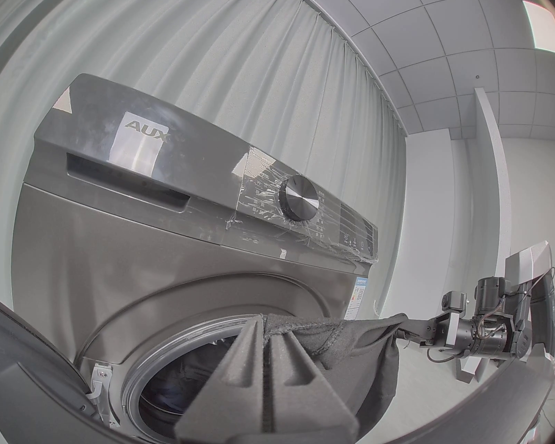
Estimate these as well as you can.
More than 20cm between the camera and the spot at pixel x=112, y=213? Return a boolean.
False
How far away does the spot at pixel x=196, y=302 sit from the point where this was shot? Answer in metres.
0.173m
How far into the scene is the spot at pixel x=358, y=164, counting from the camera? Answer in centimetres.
139.7cm
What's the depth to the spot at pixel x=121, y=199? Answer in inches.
4.6in
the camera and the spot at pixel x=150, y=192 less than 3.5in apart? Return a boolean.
False
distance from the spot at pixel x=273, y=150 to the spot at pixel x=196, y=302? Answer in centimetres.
82.9cm
